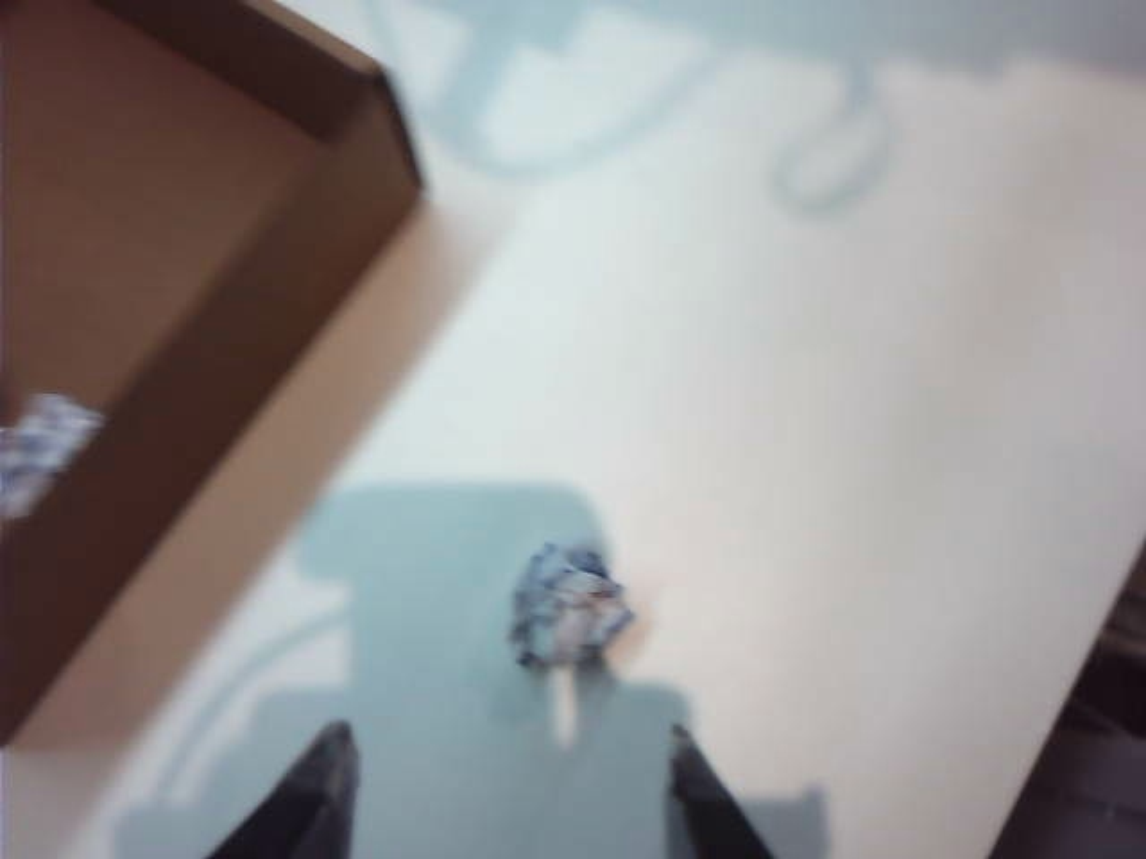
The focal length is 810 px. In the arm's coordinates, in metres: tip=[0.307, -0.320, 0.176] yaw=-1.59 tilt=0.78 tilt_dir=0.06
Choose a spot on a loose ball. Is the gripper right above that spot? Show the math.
Loose ball: at (570, 607)
Going straight down, the gripper lands at: (586, 697)
Offset right in the image ≈ -0.002 m
Offset up in the image ≈ 0.024 m
Image right, in the arm's axes = (cos(yaw), sin(yaw)) = (cos(-1.59), sin(-1.59)) = (-0.019, -1.000)
Image up, in the arm's axes = (-sin(yaw), cos(yaw)) = (1.000, -0.019)
Move = offset right · image right + offset up · image up = -0.002 · (-0.019, -1.000) + 0.024 · (1.000, -0.019) = (0.024, 0.002) m
Goal = tip + move = (0.307, -0.320) + (0.024, 0.002) = (0.331, -0.318) m
Length of the move = √(0.024² + 0.002²) = 0.024 m
Lined up (within 0.02 m)? 0.024 ≥ 0.02, so no
